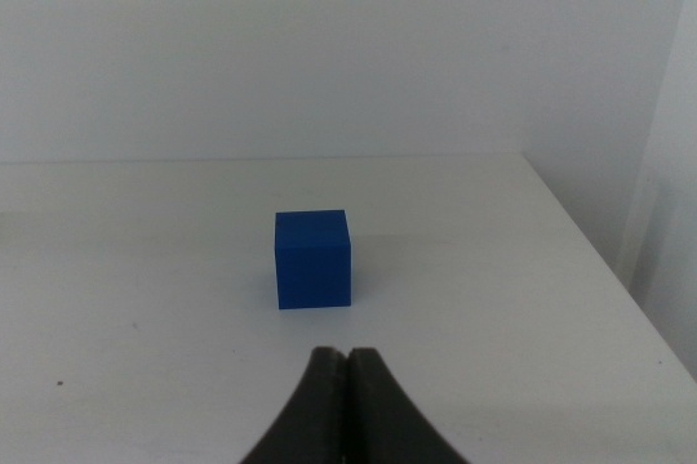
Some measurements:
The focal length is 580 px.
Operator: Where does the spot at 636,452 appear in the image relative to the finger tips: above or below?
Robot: Below
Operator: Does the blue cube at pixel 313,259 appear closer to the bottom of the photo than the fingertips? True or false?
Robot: False
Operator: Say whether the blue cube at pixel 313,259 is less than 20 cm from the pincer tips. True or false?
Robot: False
